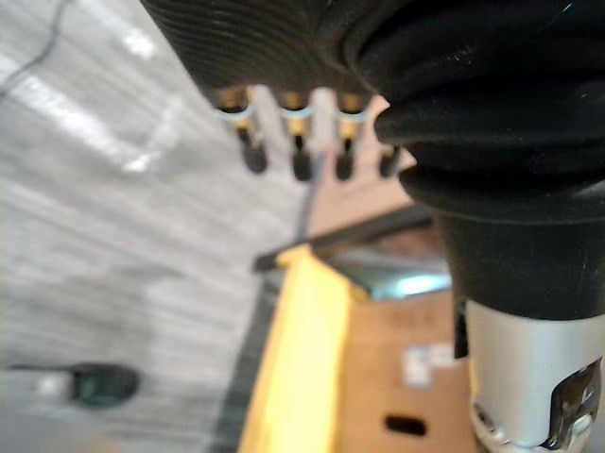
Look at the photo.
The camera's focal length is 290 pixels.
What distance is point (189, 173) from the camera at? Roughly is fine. 67 centimeters or so.
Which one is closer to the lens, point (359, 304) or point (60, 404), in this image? point (60, 404)
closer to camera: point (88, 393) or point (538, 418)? The closer one is point (538, 418).
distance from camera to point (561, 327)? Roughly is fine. About 6 centimeters.
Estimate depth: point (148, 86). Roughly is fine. Approximately 66 centimeters.
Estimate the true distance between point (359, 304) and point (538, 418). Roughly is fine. Just about 55 centimeters.
